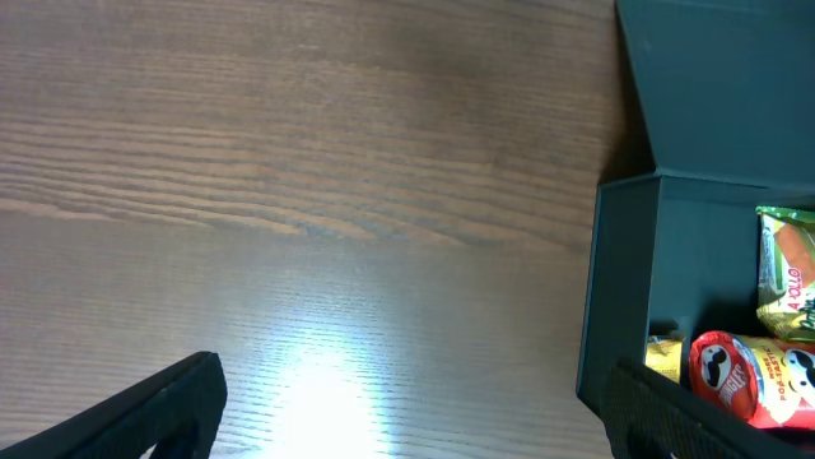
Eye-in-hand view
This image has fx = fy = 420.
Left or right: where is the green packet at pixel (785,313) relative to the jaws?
right

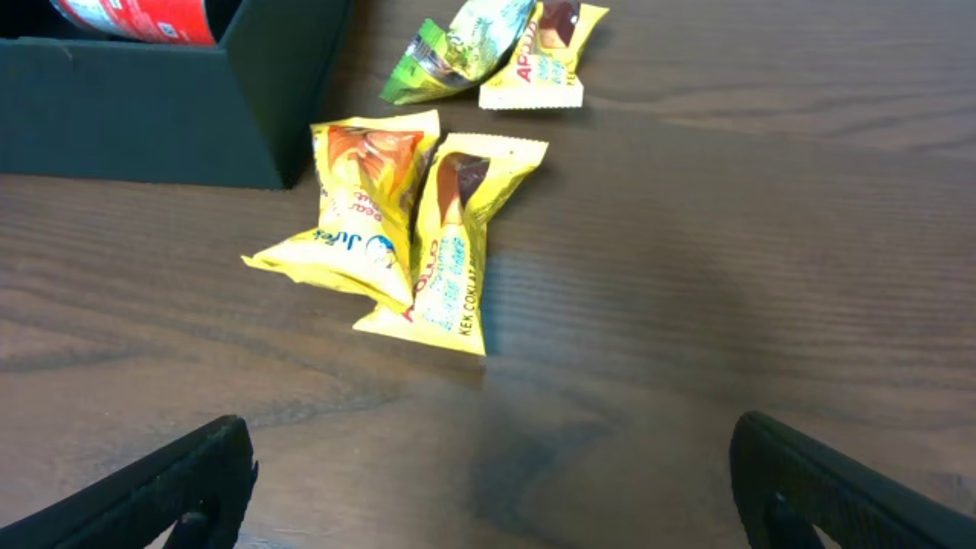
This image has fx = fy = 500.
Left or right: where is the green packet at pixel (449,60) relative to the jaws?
left

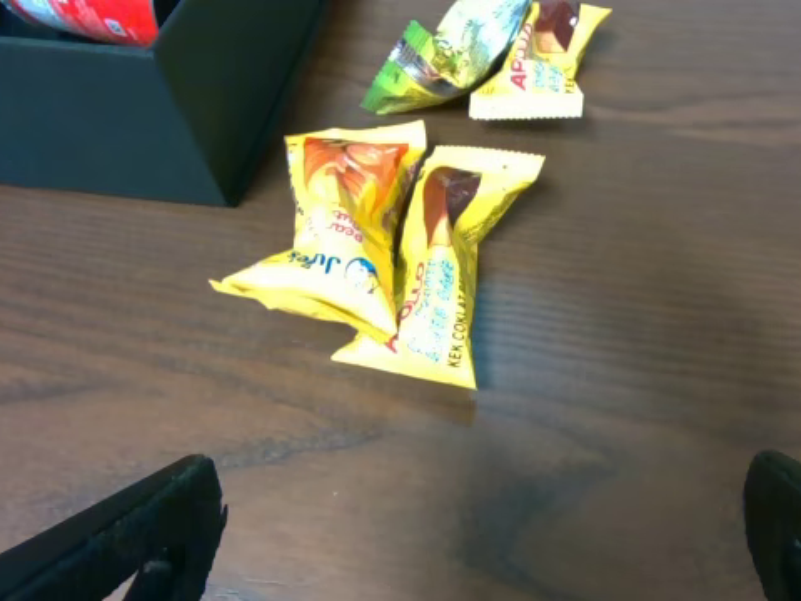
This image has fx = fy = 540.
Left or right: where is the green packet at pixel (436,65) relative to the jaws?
left

